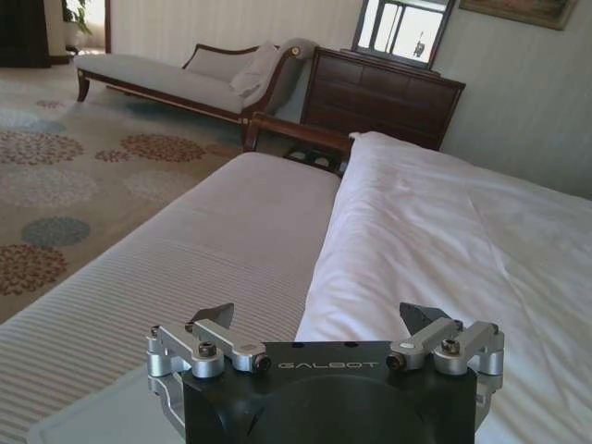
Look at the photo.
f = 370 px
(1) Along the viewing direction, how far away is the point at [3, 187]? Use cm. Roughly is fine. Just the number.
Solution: 170
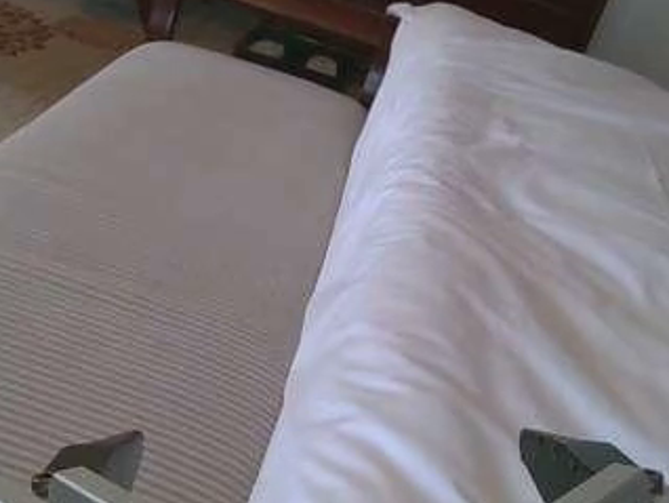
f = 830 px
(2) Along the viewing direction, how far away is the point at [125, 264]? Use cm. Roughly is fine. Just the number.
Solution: 88
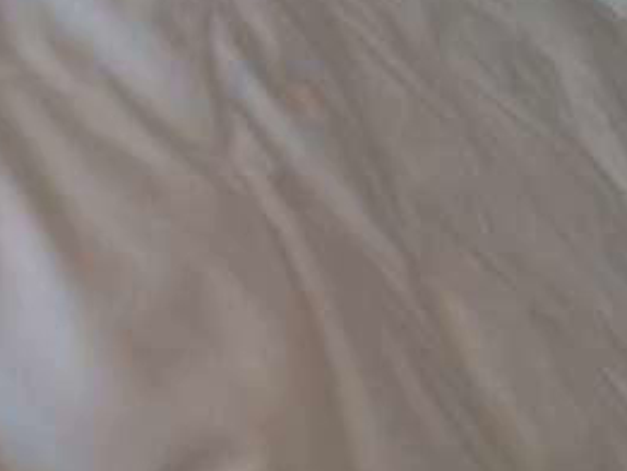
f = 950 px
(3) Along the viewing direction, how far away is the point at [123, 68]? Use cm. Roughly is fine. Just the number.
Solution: 38
